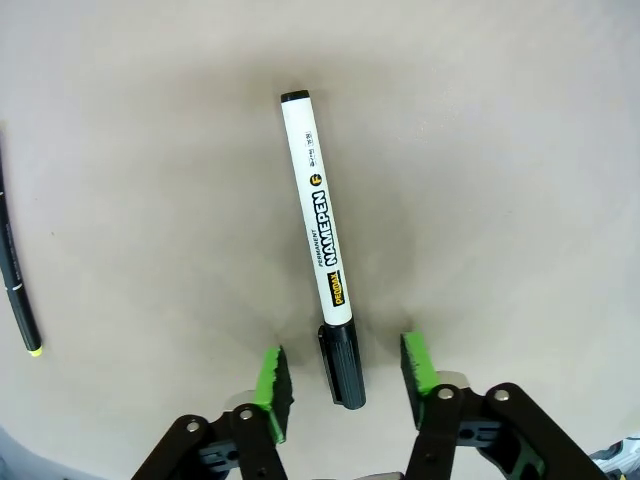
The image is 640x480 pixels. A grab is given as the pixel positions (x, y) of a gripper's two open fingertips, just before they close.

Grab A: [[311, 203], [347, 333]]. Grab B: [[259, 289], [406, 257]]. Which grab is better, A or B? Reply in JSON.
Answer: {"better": "B", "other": "too_narrow"}

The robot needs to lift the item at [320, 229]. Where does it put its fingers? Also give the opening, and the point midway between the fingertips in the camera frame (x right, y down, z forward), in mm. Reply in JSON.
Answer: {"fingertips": [[290, 310], [377, 298]], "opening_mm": 36, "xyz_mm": [7, 26, 147]}

